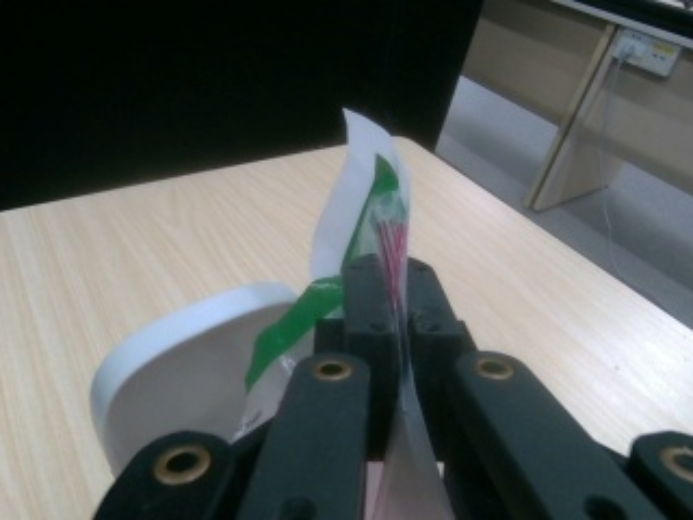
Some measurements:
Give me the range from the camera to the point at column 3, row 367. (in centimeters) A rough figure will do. 31 cm.
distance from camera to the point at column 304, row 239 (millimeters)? That's 459 mm.
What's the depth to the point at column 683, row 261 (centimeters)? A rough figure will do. Depth: 178 cm.
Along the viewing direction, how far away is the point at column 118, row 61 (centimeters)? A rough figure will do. Approximately 65 cm.
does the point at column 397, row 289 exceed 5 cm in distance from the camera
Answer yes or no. Yes.
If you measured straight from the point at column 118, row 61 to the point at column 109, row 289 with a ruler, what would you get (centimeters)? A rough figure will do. I get 43 cm.
